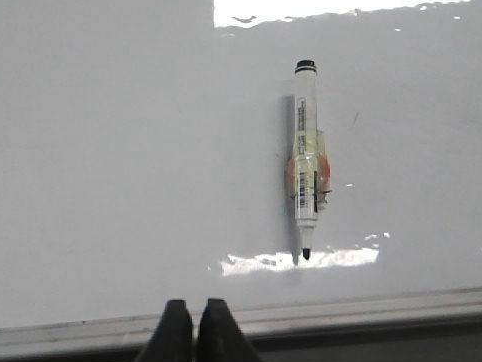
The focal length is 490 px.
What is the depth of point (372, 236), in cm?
34.2
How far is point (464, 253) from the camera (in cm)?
34.0
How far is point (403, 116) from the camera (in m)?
0.363
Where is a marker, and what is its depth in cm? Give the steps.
Position in the image: (307, 139)
Edge pixels: (306, 60), (306, 259)
Size in pixels = 259 - 60 = 199 px
Physical size ≈ 13.7 cm
Distance from the camera = focal length * physical size / size in pixels = 490 * 13.7 / 199 = 33.7 cm
